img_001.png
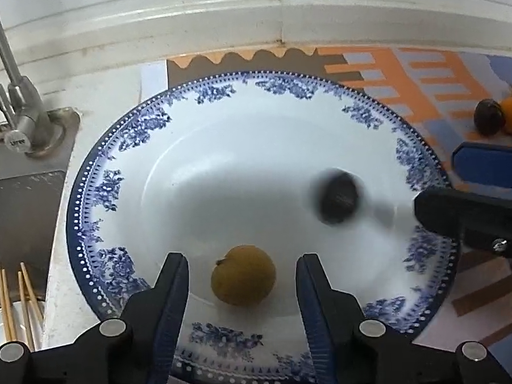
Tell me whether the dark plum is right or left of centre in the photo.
right
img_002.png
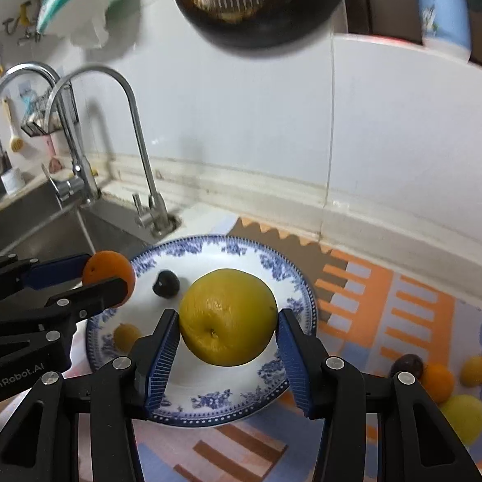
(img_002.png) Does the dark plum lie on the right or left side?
left
